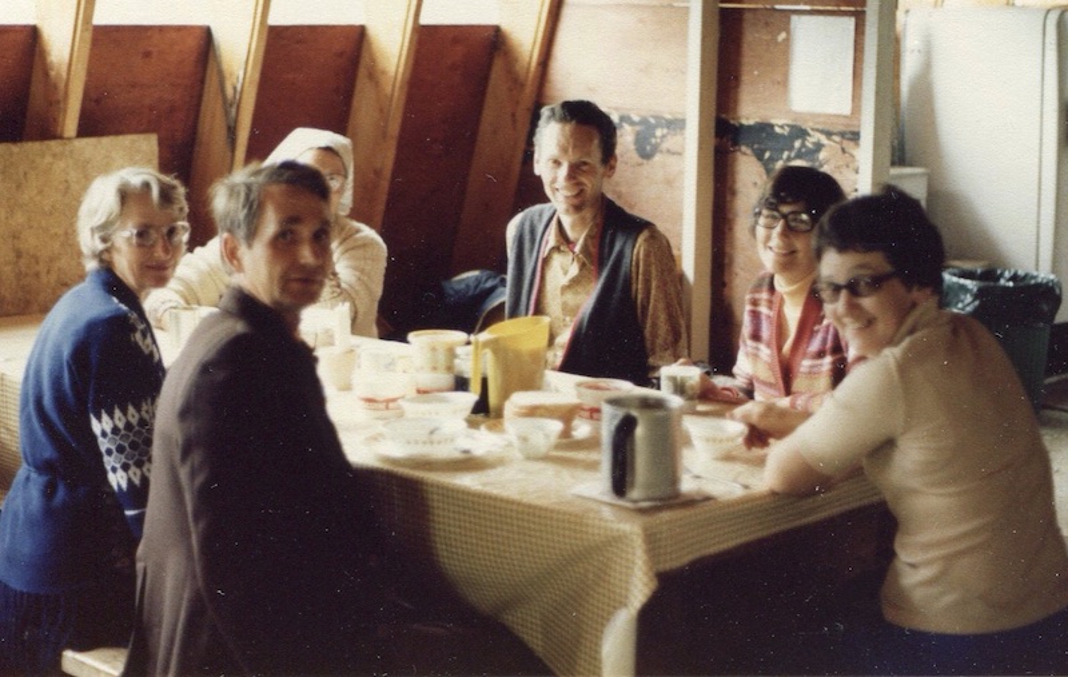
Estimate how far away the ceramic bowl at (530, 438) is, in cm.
255.1
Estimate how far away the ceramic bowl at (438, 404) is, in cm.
280.5
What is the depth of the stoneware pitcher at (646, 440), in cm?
225.8
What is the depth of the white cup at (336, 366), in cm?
316.8
